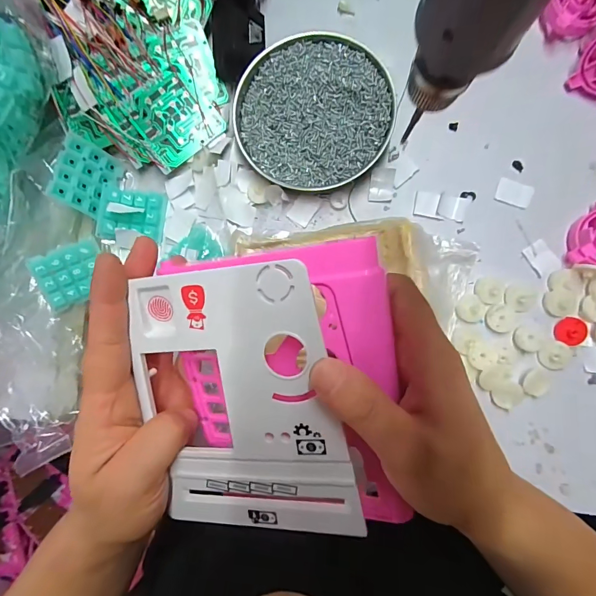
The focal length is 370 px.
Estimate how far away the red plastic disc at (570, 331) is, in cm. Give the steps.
Edge pixels: (553, 331), (588, 331)
Actual size ≈ 2.9 cm
Apparent size = 588 − 553 = 35 px
Distance = focal length × actual size / apparent size = 370 × 2.9 / 35 = 30.7 cm
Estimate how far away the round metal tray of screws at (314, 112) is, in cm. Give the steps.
Edge pixels: (232, 111), (396, 111)
Actual size ≈ 14.2 cm
Apparent size = 396 − 232 = 164 px
Distance = focal length × actual size / apparent size = 370 × 14.2 / 164 = 32.0 cm
